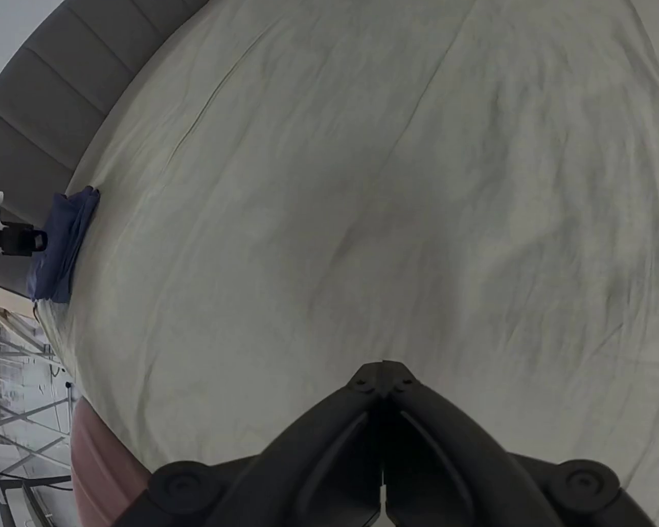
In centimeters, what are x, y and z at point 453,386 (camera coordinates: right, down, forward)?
(6.2, 6.6, 13.4)

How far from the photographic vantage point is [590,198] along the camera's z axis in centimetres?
12.3

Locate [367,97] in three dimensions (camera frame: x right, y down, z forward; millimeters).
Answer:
(27, -135, 210)

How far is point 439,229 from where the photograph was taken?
15.8 centimetres

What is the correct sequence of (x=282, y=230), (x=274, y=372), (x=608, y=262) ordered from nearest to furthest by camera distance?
(x=608, y=262) → (x=274, y=372) → (x=282, y=230)

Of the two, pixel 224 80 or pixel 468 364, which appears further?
pixel 224 80

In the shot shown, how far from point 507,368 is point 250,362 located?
0.513ft

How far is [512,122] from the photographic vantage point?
0.156m

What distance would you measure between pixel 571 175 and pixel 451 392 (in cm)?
15.1

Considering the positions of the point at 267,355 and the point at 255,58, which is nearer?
the point at 267,355

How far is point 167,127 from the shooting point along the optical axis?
335 millimetres

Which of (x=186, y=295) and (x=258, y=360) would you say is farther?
(x=186, y=295)

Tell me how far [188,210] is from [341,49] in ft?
0.722

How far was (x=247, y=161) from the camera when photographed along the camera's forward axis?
23.9cm

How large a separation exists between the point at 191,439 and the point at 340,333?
15.6cm

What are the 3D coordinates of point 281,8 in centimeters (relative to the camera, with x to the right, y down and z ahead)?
(-9.9, -40.8, 35.2)

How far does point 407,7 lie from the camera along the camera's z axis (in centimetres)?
24.0

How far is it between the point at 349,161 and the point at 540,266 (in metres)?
0.143

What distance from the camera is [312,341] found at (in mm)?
173

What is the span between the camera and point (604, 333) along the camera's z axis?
0.104 metres

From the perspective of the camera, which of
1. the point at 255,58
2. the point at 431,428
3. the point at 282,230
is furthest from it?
the point at 255,58

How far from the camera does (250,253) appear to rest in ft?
0.685

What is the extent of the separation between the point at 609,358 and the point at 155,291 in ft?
1.124
